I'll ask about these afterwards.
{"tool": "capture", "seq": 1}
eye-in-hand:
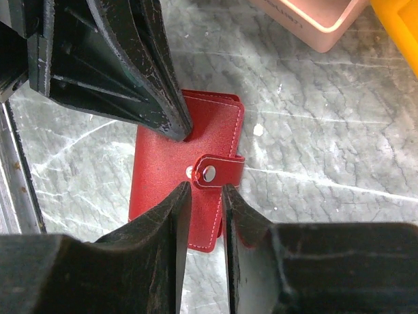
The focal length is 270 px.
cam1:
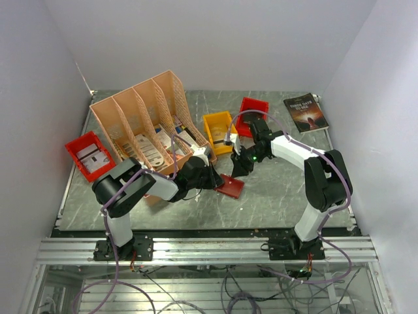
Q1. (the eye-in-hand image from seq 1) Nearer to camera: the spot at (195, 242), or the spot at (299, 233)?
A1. spot at (299, 233)

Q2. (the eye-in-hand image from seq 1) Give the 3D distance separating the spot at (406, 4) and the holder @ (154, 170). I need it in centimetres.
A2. 16.8

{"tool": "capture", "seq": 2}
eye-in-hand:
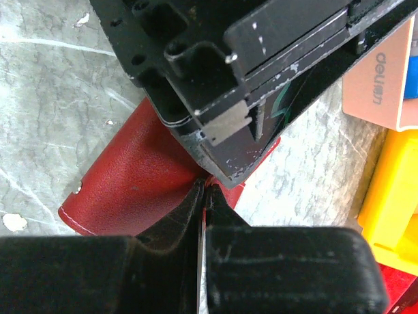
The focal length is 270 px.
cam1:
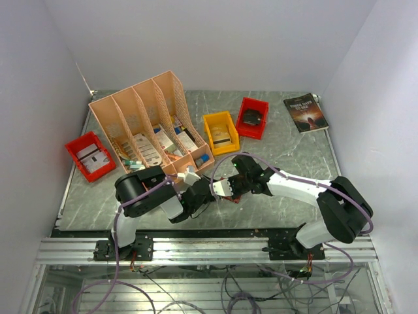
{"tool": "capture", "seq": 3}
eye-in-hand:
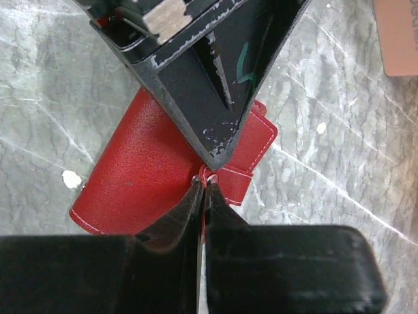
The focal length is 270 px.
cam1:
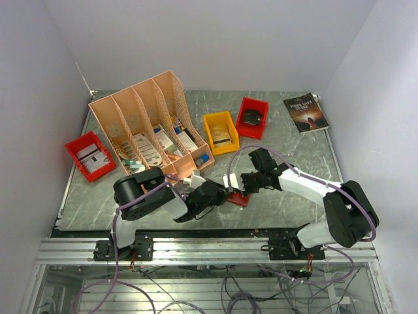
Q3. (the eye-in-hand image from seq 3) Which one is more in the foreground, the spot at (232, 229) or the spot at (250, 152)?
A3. spot at (232, 229)

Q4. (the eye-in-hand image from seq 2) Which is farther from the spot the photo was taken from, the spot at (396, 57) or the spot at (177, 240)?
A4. spot at (396, 57)

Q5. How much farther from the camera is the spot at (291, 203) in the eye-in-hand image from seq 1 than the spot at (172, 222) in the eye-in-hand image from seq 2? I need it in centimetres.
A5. 9.2

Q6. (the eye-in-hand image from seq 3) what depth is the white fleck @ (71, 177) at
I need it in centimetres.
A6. 15.1

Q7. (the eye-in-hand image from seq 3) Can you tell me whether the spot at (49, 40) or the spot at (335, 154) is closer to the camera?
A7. spot at (49, 40)

